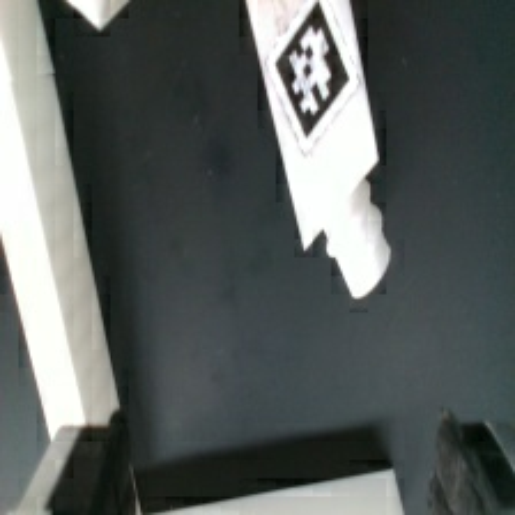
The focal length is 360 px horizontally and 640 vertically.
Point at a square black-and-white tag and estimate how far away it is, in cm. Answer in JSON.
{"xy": [311, 67], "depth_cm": 13.6}
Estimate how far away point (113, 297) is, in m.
0.199
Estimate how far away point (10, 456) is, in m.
0.224
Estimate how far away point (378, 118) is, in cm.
17.2
